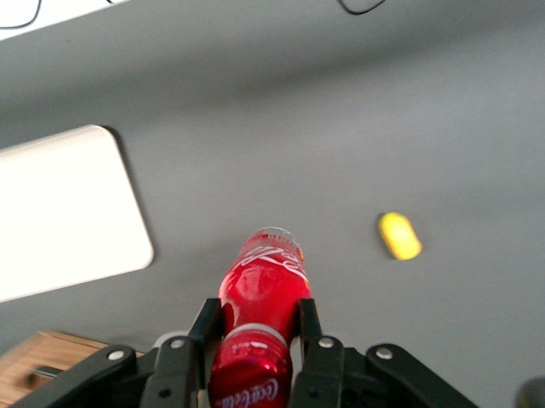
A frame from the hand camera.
Where in the image do you see a bottle, and how far from the camera (in mm)? -> x=264, y=290, 136 millimetres
